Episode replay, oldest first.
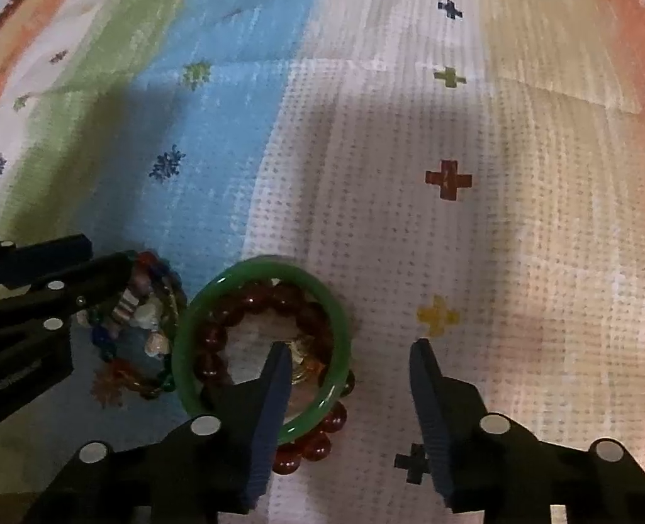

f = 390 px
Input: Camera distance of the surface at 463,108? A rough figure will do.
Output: About 0.16 m
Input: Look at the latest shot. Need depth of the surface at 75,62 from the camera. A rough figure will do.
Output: About 0.24 m
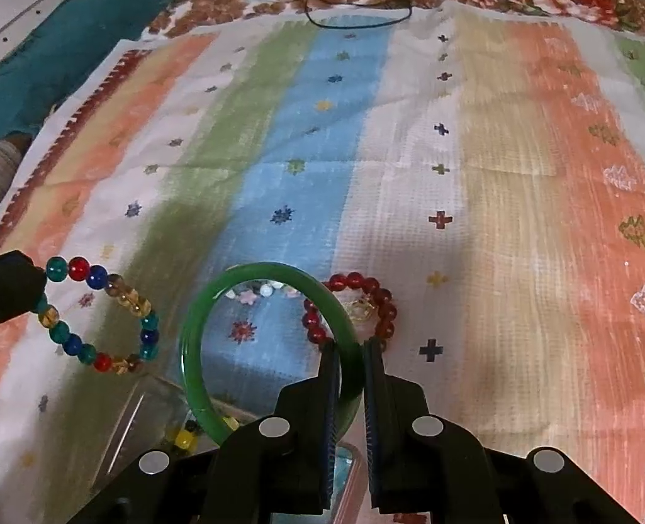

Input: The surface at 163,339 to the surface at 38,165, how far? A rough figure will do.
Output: About 0.51 m
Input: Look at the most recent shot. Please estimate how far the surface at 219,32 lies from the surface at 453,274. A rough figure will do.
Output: About 0.66 m
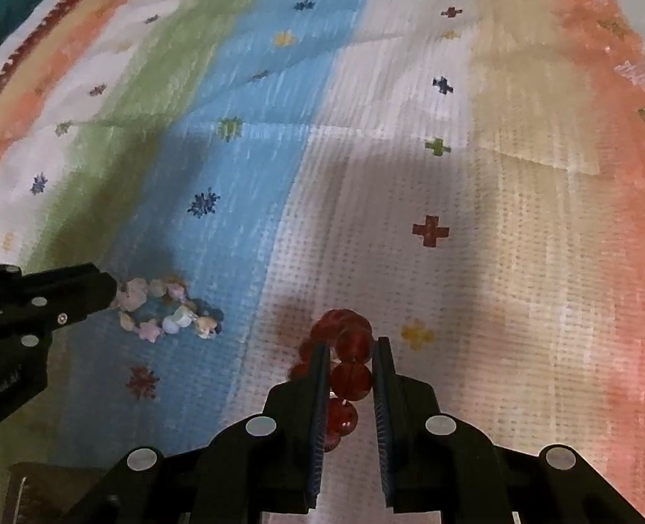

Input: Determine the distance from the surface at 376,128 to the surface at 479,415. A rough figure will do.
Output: About 0.18 m
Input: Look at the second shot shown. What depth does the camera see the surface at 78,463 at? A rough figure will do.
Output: About 0.24 m
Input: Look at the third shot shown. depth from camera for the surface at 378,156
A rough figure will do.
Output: About 0.23 m
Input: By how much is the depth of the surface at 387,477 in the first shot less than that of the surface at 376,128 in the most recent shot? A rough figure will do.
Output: 0.11 m
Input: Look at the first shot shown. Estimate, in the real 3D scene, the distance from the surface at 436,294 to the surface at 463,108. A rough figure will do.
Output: About 0.09 m
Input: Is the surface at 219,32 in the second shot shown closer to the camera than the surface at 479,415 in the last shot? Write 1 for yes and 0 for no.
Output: 0
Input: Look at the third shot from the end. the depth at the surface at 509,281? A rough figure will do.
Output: About 0.14 m
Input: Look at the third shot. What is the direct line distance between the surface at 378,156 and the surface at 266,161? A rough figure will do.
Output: About 0.07 m
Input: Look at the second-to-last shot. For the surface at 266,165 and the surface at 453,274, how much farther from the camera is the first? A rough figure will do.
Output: About 0.11 m
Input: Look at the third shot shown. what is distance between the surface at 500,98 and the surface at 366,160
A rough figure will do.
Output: About 0.11 m
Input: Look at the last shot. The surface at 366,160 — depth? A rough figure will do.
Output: About 0.23 m
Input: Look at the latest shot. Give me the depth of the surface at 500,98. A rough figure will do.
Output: About 0.24 m
